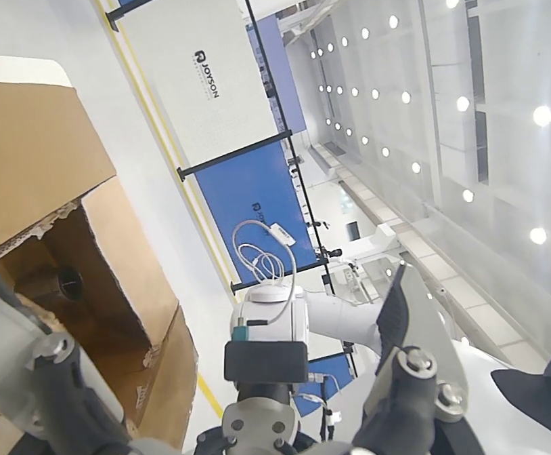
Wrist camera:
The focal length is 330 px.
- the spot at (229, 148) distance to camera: 3.18 m
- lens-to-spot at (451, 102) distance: 5.54 m
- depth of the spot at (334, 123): 8.02 m
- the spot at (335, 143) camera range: 8.16 m
